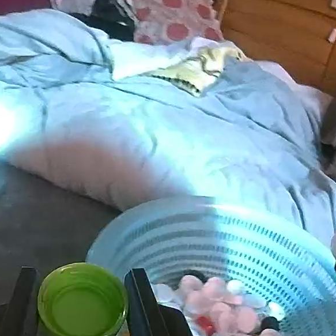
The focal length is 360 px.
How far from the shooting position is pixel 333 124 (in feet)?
2.799

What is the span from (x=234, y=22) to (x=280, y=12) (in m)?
0.249

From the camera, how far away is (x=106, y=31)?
1.462 metres

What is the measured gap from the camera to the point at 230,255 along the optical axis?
531mm

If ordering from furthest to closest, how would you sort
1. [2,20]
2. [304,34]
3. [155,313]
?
[304,34], [2,20], [155,313]

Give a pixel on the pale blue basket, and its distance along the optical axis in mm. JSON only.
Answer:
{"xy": [286, 249], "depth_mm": 502}

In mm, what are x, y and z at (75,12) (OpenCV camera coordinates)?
(-417, -768, 1574)

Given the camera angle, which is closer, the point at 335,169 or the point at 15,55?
the point at 335,169

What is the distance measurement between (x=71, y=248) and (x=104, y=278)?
0.420 meters

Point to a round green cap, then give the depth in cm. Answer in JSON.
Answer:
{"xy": [83, 304], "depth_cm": 11.2}

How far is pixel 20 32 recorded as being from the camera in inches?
32.96

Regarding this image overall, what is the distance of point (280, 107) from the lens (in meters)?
0.946

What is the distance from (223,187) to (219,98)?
46.4cm

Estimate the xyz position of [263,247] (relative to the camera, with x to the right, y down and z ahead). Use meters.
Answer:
(0.149, 0.117, 0.521)

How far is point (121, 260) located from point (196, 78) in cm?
72.6

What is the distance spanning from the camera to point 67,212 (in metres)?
0.583

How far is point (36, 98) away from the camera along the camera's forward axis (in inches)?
31.22

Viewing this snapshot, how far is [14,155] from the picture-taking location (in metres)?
0.652

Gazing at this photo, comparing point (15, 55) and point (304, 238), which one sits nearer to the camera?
point (304, 238)
